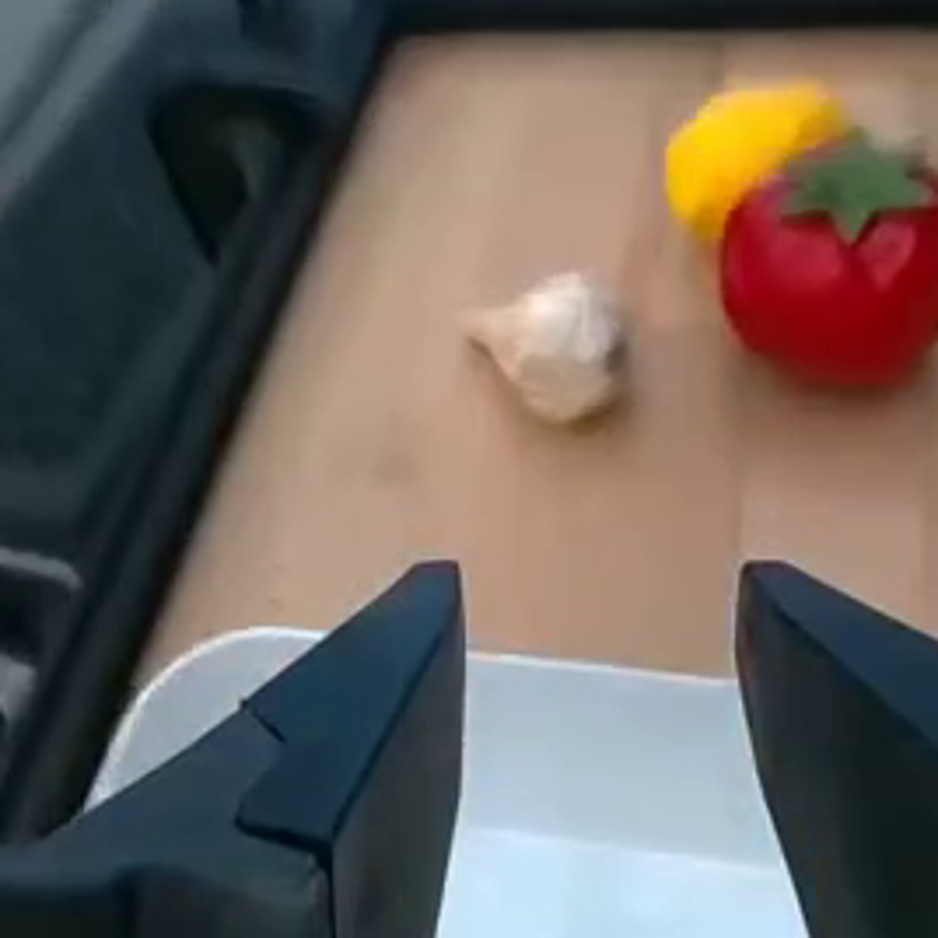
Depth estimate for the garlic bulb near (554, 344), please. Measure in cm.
Approx. 33.0 centimetres.

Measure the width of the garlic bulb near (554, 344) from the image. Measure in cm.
Approx. 3.7 centimetres.

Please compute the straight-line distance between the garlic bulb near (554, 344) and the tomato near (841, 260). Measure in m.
Approx. 0.083 metres.

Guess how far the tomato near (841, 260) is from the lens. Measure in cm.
Approx. 29.6 centimetres.

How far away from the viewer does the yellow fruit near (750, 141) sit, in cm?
Approx. 32.9 centimetres.

